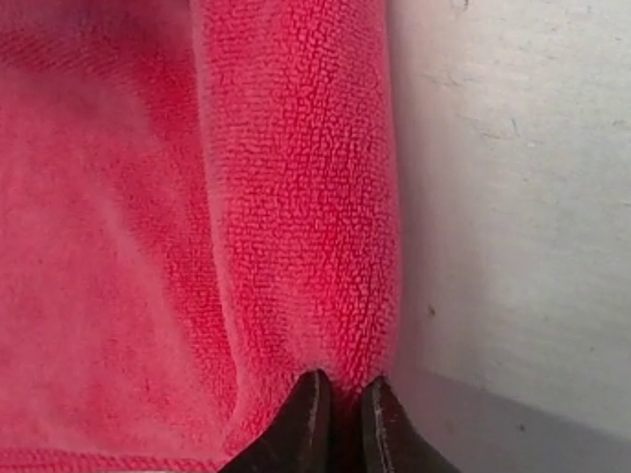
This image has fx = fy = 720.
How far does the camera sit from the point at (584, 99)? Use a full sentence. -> Looking through the camera, the point at (584, 99) is about 14.1 centimetres away.
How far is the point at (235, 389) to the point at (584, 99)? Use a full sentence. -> The vector from the point at (235, 389) to the point at (584, 99) has a length of 10.1 centimetres.
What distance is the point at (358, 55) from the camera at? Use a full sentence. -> Along the camera's viewing axis, the point at (358, 55) is 15.0 centimetres out.
